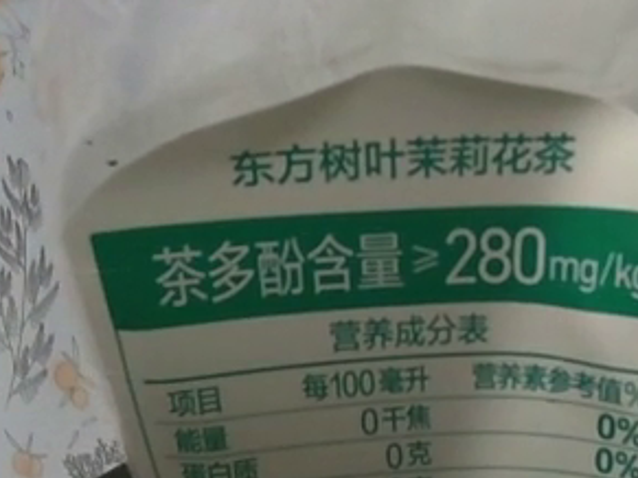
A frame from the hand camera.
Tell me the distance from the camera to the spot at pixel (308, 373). 6.3 centimeters.
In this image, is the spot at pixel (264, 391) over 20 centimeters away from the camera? No.
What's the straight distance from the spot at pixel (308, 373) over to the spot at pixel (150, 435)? 1.3 centimeters.
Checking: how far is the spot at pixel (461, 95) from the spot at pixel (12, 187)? 36.9 centimeters.
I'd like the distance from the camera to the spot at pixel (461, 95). 5.4 centimeters.
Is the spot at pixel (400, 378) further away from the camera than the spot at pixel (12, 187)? No.
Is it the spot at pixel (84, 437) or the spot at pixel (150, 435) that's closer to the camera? The spot at pixel (150, 435).
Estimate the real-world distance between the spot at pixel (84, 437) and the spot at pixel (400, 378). 35.9 centimeters.
